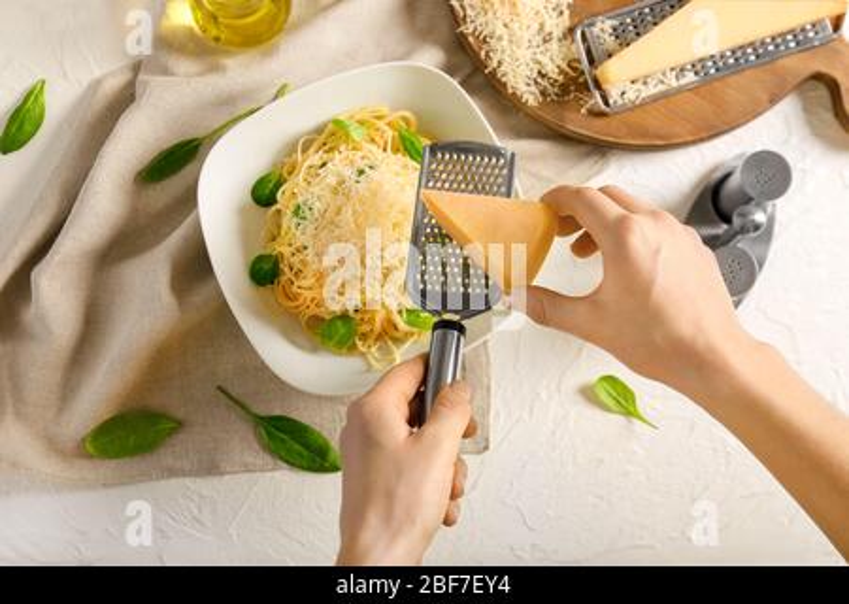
(1) I need the depth offset of point (617, 495) relative to the block of cheese at (497, 229), please. Use a full sentence.
Solution: The extra depth of point (617, 495) over the block of cheese at (497, 229) is 18.3 centimetres.
(2) How much is the distance from the block of cheese at (497, 229) to the white bowl at (248, 218)? Use a full sentence.
Solution: The distance from the block of cheese at (497, 229) to the white bowl at (248, 218) is 23.1 centimetres.
(3) How far back from the lens is the green basil leaf on table at (191, 148)? Use a full sentence.
Solution: The camera is separated from the green basil leaf on table at (191, 148) by 106.6 centimetres.
(4) How far back from the lens is the spaghetti pasta at (353, 218)? Use a full sentence.
Solution: The distance from the camera to the spaghetti pasta at (353, 218) is 101.9 centimetres.
(5) What's the spatial distance between the green basil leaf on table at (191, 148) and point (336, 29)? Use a full sentence.
Solution: The segment joining the green basil leaf on table at (191, 148) and point (336, 29) has a length of 15.4 centimetres.
(6) What's the depth to point (336, 29)? Use a full sentence.
Solution: The depth of point (336, 29) is 108.7 centimetres.
(7) Please verify whether the lens is less than 50 centimetres from the white bowl at (248, 218). (yes/no)
Solution: No.
